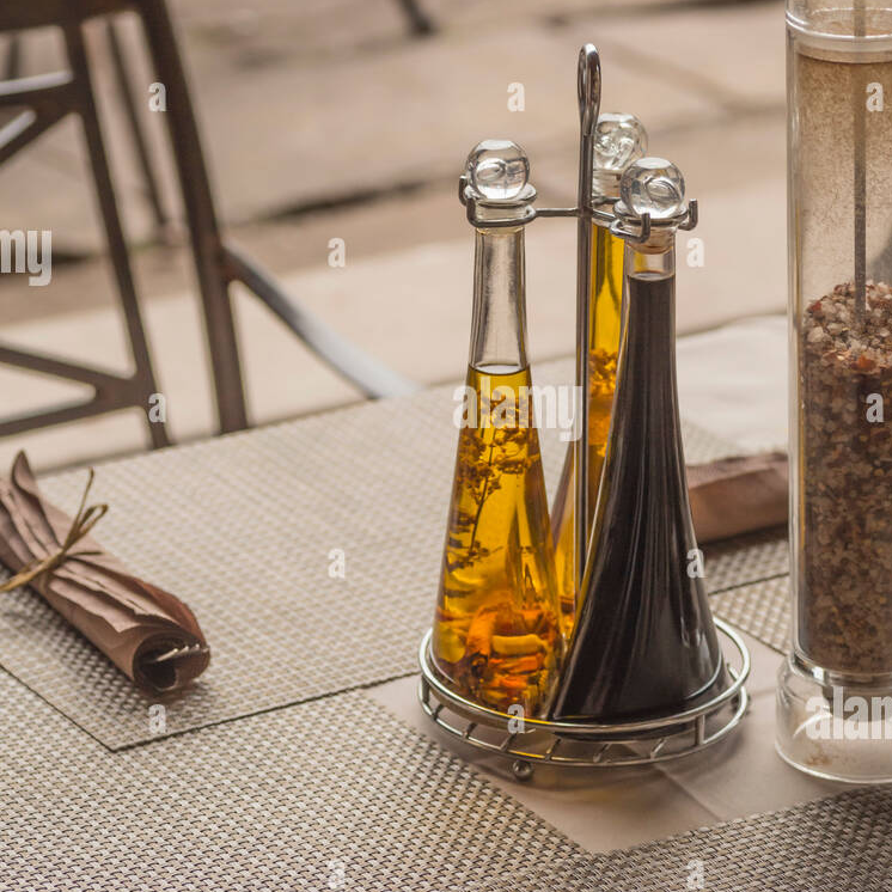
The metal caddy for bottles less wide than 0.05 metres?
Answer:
nope
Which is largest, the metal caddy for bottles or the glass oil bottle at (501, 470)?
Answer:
the metal caddy for bottles
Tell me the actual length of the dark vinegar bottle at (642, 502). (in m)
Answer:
0.20 metres
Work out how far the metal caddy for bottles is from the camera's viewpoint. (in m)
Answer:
1.38 metres
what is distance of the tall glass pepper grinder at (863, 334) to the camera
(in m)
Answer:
1.25 metres
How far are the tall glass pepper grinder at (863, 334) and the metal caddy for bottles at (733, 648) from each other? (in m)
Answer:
0.18 metres
